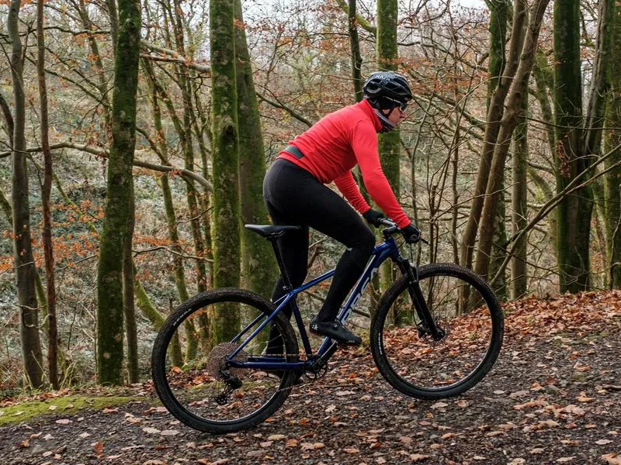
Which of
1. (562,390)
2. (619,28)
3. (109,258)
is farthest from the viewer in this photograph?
(619,28)

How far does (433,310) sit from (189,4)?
12.5m

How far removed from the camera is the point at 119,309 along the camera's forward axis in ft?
23.8

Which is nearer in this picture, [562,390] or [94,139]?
[562,390]

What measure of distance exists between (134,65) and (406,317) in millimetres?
4116

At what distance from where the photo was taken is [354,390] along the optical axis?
4997 millimetres

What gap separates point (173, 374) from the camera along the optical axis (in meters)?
4.91

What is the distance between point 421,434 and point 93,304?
1771 cm

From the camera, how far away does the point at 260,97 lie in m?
12.9

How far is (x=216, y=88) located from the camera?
7.43 meters

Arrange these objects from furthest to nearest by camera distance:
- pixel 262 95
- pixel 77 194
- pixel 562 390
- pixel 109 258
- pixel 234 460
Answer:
1. pixel 77 194
2. pixel 262 95
3. pixel 109 258
4. pixel 562 390
5. pixel 234 460

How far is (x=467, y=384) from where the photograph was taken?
468 cm

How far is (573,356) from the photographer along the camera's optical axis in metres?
5.40

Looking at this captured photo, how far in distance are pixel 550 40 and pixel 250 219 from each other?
910cm

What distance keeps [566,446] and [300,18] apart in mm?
10680

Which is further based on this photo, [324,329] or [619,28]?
[619,28]

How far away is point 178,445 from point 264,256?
437 cm

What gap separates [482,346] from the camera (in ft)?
16.1

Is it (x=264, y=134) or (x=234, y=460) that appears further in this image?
(x=264, y=134)

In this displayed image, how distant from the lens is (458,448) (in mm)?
3735

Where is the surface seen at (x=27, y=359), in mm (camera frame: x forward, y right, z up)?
(11204, -4833, -2182)

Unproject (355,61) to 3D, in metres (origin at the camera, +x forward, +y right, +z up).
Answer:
(11.02, 0.77, 2.91)

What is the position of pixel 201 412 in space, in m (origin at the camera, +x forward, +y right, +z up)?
(4.39, -0.73, -1.22)
